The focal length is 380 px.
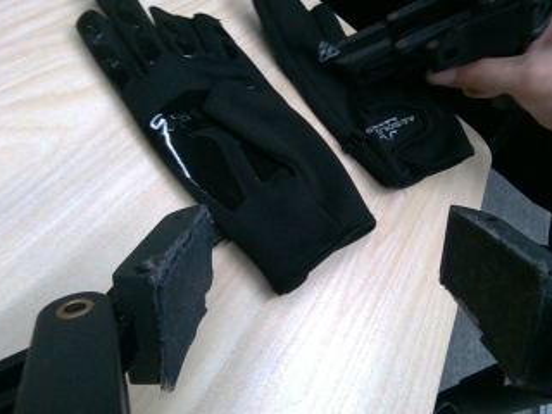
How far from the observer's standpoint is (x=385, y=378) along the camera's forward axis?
0.616ft

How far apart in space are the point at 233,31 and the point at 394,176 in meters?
0.16

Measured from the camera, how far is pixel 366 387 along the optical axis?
182mm

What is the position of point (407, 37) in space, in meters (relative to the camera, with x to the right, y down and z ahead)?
(0.090, -0.116, 0.249)

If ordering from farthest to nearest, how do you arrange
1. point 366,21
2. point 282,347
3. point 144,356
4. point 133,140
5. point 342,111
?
1. point 366,21
2. point 342,111
3. point 133,140
4. point 282,347
5. point 144,356

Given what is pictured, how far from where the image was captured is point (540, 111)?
24.8 centimetres

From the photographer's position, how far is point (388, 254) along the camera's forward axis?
0.23 meters

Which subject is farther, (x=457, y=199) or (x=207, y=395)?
(x=457, y=199)

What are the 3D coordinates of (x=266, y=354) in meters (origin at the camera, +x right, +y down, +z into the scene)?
(-0.004, 0.067, 0.171)

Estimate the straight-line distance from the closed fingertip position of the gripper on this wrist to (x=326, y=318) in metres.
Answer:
0.09

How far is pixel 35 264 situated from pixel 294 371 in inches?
4.66

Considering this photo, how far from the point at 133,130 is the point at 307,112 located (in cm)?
11.8

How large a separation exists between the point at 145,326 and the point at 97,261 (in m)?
0.11

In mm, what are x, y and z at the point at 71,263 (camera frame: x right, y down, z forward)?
(-85, 23, 159)

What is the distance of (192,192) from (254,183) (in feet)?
0.11

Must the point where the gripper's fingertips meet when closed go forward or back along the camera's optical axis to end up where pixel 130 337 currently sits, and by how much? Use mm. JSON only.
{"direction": "back", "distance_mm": 46}

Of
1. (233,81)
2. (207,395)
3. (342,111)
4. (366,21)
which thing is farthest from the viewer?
(366,21)

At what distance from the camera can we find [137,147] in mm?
197

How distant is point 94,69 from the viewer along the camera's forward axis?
0.21m

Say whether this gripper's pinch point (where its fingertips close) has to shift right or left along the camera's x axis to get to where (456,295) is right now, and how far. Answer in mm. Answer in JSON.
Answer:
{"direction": "right", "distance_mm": 31}

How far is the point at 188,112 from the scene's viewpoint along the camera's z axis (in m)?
0.21

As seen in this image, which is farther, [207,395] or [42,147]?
[42,147]

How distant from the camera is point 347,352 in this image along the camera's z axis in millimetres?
187

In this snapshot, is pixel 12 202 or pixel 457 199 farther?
pixel 457 199

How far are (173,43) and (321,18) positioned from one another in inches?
5.45

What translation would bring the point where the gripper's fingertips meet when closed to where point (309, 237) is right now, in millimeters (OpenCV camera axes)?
(2, 8, 81)

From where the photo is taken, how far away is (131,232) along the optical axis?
0.17 m
